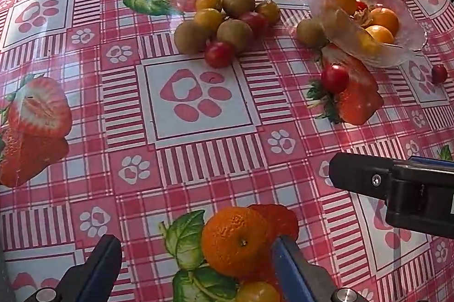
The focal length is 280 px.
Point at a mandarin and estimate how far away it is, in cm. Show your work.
Pixel: (236, 237)
Edges: (232, 276), (239, 207)
Apparent size = √((239 - 232)² + (276 - 207)²) = 69 px
Real size ≈ 3.6 cm
Depth = focal length × real size / apparent size = 280 × 3.6 / 69 = 14.6 cm
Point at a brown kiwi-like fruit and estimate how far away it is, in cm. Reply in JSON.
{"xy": [190, 36], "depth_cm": 18.8}
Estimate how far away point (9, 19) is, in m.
0.209
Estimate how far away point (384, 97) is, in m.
0.209
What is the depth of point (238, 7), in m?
0.204
